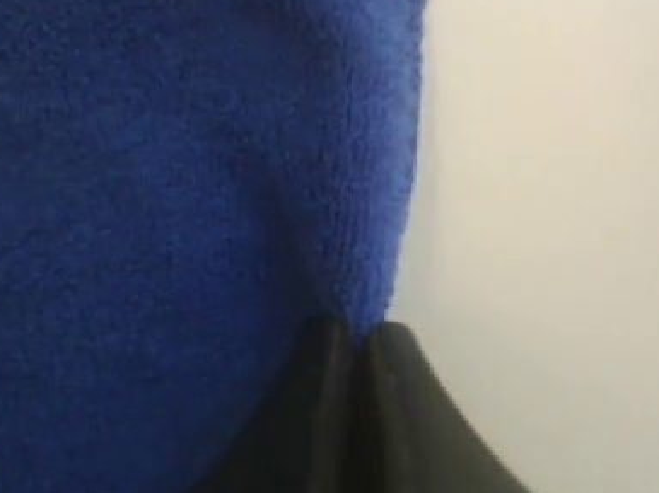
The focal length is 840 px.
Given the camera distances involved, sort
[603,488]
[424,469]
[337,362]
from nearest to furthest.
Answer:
[424,469]
[337,362]
[603,488]

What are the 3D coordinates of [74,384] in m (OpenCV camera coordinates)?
(-0.040, 0.021, 0.135)

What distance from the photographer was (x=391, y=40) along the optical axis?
0.13m

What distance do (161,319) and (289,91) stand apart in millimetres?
41

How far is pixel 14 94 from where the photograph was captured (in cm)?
13.9

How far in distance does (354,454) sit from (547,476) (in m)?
0.04

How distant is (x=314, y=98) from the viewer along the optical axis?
5.15 inches

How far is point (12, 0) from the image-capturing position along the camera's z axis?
0.455ft

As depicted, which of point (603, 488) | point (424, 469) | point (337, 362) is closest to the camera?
point (424, 469)

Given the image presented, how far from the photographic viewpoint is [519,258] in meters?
0.13

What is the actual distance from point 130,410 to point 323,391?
0.05 meters

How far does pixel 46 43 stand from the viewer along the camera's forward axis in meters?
0.14

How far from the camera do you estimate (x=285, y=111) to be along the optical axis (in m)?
0.13

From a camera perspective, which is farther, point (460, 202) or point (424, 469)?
point (460, 202)

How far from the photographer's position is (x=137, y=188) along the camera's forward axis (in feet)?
0.45

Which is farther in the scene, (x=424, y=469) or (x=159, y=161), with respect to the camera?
(x=159, y=161)

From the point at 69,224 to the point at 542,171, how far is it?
0.08m

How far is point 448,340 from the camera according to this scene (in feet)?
0.43

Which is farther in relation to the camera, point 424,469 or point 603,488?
point 603,488

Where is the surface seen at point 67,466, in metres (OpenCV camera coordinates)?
(-0.040, 0.033, 0.135)

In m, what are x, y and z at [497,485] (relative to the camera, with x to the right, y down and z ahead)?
(0.015, 0.022, 0.079)

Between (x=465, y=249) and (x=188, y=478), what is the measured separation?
0.05 m
